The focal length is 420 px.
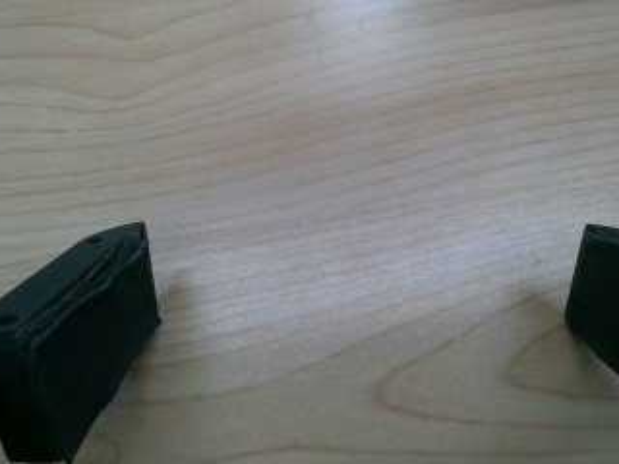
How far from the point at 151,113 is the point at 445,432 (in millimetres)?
112

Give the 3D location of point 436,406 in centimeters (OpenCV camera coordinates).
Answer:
(2.7, 3.7, 8.8)

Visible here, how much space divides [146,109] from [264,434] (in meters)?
0.094

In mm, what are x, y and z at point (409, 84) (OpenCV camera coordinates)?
(30, -44, 125)

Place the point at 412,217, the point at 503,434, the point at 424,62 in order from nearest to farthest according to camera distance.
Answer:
the point at 503,434 < the point at 412,217 < the point at 424,62

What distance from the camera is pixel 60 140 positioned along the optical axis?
0.119 m

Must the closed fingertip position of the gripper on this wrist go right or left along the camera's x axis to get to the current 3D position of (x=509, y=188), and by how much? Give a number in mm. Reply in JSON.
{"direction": "right", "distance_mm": 41}

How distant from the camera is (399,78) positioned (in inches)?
4.95

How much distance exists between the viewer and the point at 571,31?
132 millimetres

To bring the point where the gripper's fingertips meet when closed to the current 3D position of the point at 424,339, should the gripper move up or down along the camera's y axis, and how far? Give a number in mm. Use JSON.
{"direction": "down", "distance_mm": 22}

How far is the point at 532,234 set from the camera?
0.340 ft

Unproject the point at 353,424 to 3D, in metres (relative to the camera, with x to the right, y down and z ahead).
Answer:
(0.009, 0.040, 0.087)

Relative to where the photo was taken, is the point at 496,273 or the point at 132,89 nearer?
the point at 496,273

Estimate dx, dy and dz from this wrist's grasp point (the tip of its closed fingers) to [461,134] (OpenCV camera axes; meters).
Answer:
(0.031, -0.029, 0.005)

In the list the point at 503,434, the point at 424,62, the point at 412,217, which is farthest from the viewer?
the point at 424,62

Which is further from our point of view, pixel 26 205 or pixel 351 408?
pixel 26 205

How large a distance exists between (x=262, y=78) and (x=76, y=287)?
0.282ft

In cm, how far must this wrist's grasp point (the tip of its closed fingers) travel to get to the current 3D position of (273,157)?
3.1

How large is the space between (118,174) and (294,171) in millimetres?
48

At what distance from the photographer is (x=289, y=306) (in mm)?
98

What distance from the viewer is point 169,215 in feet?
0.357

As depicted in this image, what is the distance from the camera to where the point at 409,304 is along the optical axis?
0.319ft

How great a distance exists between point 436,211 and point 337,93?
0.046 metres

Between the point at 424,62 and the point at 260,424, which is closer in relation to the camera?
the point at 260,424

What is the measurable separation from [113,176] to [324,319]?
0.225 ft

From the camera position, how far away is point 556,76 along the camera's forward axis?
12.4cm

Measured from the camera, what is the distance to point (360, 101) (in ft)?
0.402
